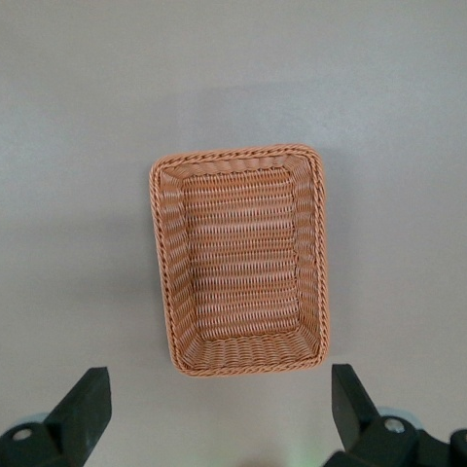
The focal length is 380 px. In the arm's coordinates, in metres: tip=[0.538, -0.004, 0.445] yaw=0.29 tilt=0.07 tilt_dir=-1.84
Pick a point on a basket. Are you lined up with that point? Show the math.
Basket: pixel (238, 213)
Going straight down, the gripper lands at: (247, 223)
Gap right in the picture ~ -0.014 m
Gap up in the picture ~ 0.017 m
Picture right, in the arm's axes = (cos(yaw), sin(yaw)) = (cos(0.29), sin(0.29)) = (0.958, 0.286)
Picture up, in the arm's axes = (-sin(yaw), cos(yaw)) = (-0.286, 0.958)
Move = gap right * picture right + gap up * picture up = -0.014 * (0.958, 0.286) + 0.017 * (-0.286, 0.958) = (-0.018, 0.012) m
Target = tip + move = (0.538, -0.004) + (-0.018, 0.012) = (0.520, 0.008) m
Distance to move = sqrt((-0.018)**2 + 0.012**2) = 0.022 m
Lined up (within 0.02 m)? 0.022 >= 0.02, so no
